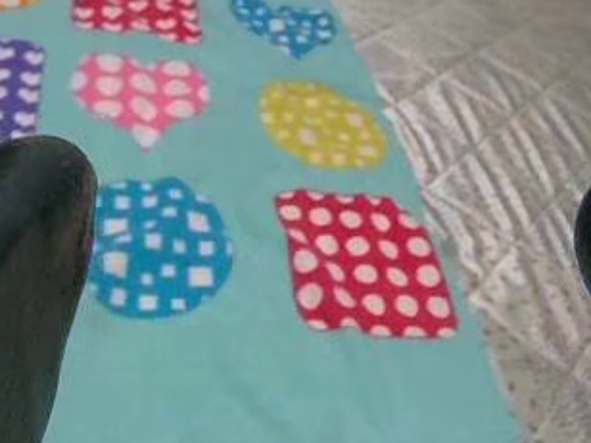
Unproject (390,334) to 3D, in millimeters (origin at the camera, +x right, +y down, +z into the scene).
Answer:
(70, 82, 586)

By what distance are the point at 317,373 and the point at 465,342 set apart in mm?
132

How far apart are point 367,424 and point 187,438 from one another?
121 mm

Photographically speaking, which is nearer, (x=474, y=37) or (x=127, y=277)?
(x=127, y=277)

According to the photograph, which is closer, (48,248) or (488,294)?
(48,248)

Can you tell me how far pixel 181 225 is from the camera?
1.945 feet

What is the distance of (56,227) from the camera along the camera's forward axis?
86 millimetres

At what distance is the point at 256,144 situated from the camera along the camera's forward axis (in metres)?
0.69

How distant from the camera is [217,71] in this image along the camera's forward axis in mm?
751

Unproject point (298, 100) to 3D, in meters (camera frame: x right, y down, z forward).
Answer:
(0.003, -0.119, 0.759)

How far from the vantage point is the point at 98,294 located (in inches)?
20.67

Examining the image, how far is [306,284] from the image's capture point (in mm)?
592

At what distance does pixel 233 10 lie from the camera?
843mm

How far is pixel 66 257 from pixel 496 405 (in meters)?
0.53

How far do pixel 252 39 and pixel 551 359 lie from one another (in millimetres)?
432

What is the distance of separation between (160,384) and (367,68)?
1.547 ft

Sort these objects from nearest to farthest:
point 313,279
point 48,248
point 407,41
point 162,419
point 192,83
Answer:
point 48,248, point 162,419, point 313,279, point 192,83, point 407,41

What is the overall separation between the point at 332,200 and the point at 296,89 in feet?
0.51

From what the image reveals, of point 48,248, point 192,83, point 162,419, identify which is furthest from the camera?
point 192,83

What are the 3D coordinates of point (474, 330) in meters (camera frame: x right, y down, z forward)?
(0.140, 0.084, 0.618)

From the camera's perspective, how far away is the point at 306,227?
2.088 ft

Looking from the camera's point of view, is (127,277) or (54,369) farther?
(127,277)

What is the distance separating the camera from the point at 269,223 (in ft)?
2.06
